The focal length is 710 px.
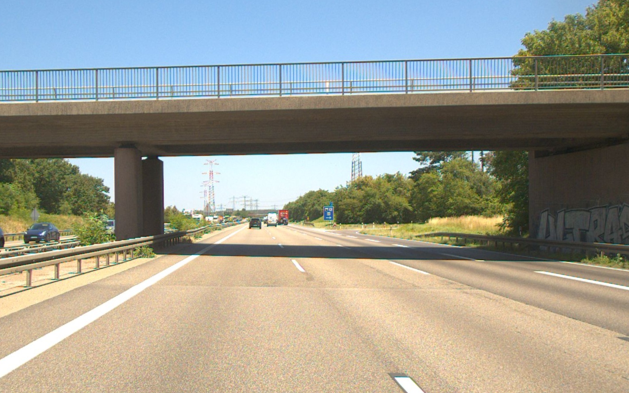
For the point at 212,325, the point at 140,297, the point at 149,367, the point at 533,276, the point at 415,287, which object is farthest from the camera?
the point at 533,276

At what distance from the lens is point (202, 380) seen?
6.77 m

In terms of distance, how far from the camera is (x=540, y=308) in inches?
524

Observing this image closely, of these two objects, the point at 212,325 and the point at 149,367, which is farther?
the point at 212,325

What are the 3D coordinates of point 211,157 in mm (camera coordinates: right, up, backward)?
(-5808, 2104, -39895)

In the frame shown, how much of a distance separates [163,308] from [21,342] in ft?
11.7

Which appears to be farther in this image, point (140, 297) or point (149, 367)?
point (140, 297)

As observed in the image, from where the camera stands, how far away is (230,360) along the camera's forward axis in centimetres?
772

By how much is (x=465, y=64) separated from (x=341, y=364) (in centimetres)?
2253

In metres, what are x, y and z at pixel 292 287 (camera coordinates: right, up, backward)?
(-0.50, -2.00, -16.28)

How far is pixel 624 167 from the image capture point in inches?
1193

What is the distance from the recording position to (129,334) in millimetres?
9214

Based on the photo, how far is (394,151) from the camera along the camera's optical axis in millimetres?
38815

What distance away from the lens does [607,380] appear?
7.15m

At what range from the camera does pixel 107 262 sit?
81.5 ft

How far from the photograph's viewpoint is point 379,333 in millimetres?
9804

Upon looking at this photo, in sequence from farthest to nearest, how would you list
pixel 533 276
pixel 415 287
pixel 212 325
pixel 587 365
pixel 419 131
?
pixel 419 131
pixel 533 276
pixel 415 287
pixel 212 325
pixel 587 365

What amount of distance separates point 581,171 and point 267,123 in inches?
601

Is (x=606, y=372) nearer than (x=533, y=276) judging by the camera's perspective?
Yes

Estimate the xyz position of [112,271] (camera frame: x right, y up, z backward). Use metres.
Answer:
(-5.72, -2.03, -19.95)

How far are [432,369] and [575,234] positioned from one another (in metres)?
29.8

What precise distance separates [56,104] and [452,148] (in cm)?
1985

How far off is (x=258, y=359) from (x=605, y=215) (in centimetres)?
2759
